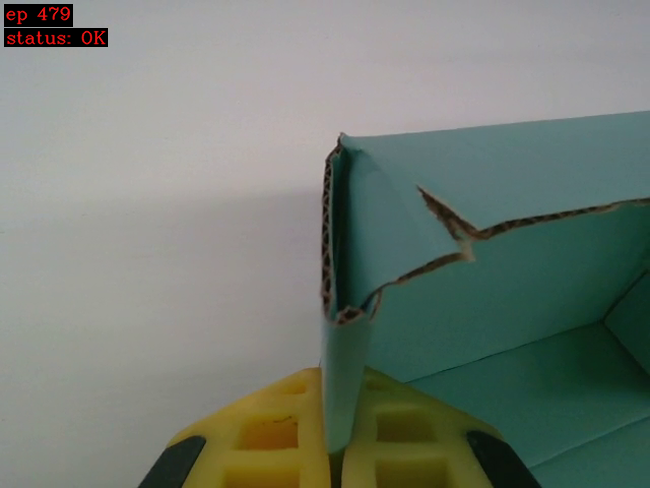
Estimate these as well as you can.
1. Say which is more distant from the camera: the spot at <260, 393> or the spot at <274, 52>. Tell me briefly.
The farther one is the spot at <274, 52>.
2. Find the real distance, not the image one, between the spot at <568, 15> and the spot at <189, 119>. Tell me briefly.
39.9 centimeters
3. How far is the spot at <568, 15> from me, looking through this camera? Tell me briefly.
It's about 40.1 centimeters away.
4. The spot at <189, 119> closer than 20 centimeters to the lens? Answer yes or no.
No
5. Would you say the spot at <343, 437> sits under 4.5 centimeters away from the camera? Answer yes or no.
No
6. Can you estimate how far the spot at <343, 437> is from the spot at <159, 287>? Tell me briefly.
Roughly 13.7 centimeters in a straight line.
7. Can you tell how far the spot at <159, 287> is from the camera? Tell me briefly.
I'd say 17.6 centimeters.
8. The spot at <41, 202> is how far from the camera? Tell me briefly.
Looks like 19.7 centimeters.
